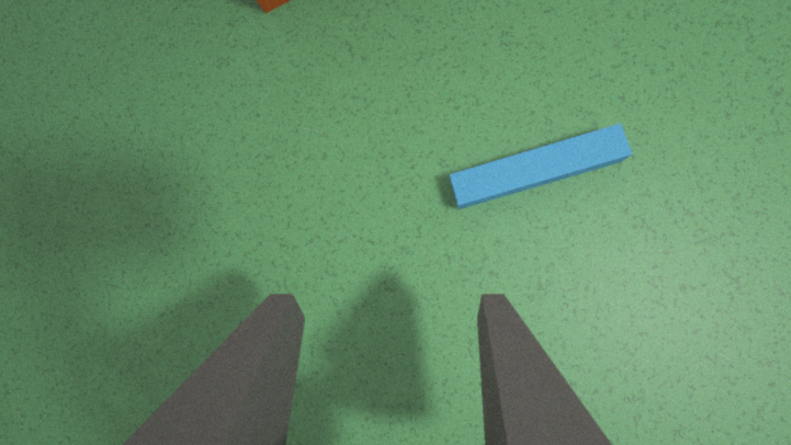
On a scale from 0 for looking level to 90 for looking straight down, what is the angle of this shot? approx. 77 degrees
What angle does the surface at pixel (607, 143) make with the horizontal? approx. 0 degrees
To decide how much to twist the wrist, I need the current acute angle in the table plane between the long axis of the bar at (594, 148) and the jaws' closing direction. approx. 16 degrees
